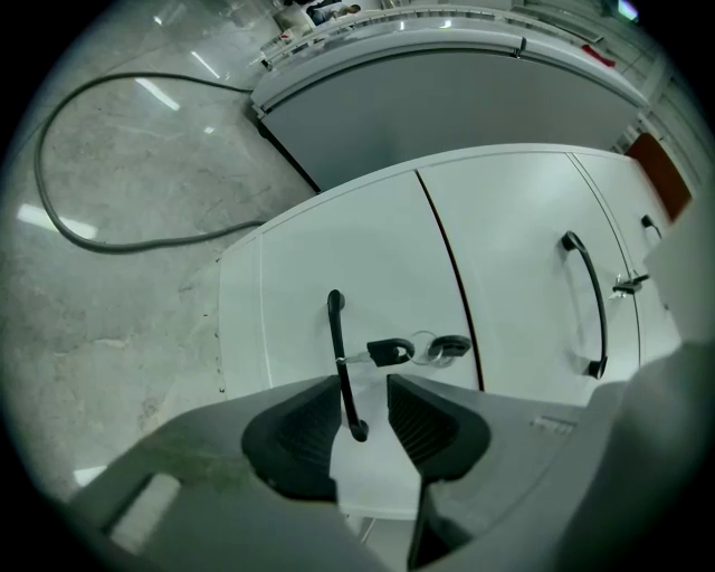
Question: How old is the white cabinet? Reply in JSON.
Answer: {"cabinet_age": null, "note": "can't tell from the photo"}

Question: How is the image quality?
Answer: Slightly soft, with fisheye distortion and dark corners.

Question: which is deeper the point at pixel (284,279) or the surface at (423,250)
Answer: point at pixel (284,279)

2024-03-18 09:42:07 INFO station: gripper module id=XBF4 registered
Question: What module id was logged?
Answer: The logged module id is XBF4.

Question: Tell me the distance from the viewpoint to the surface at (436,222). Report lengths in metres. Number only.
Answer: 0.112

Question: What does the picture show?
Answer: A fisheye view past a gripper's two black-tipped jaws shows a white cabinet with black handles and hanging keys, on a shiny grey floor with a hose or cable looped on it.

